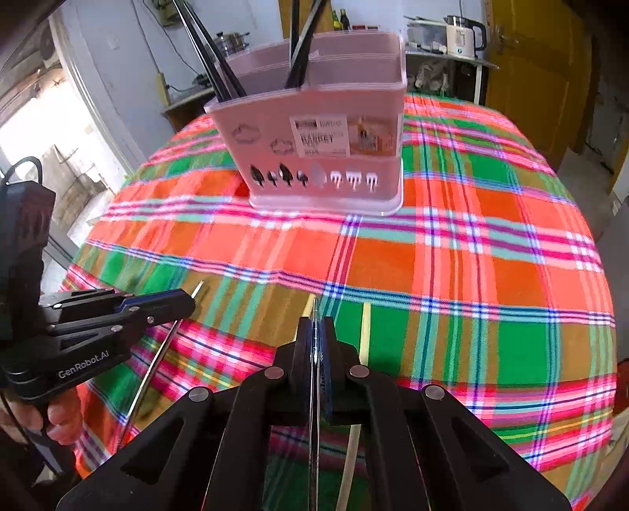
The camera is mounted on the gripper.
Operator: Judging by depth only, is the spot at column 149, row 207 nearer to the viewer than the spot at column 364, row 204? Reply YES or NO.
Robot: NO
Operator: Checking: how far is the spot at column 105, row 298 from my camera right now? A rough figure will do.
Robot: Roughly 126 millimeters
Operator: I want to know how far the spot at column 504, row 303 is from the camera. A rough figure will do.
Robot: Roughly 125 millimeters
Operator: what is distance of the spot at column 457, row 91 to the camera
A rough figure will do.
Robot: Roughly 1012 millimeters
